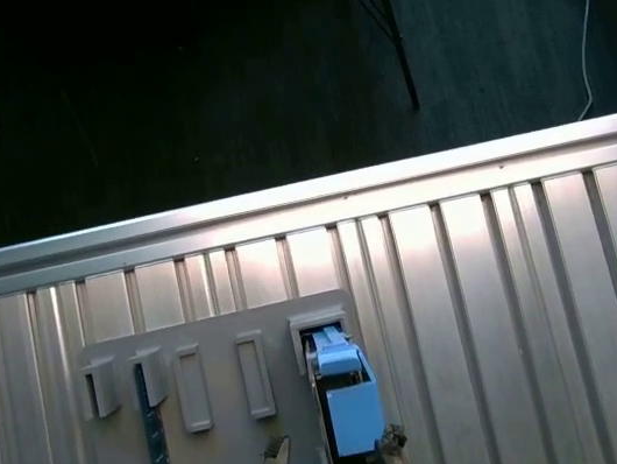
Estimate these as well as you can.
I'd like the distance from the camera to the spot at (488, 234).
354 mm
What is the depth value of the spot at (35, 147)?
1174 mm
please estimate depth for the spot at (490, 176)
359 mm
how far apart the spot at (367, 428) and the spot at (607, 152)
303 mm
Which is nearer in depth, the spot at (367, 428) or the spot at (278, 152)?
the spot at (367, 428)
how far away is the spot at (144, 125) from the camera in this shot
1178 mm
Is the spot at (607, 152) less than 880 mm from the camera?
yes
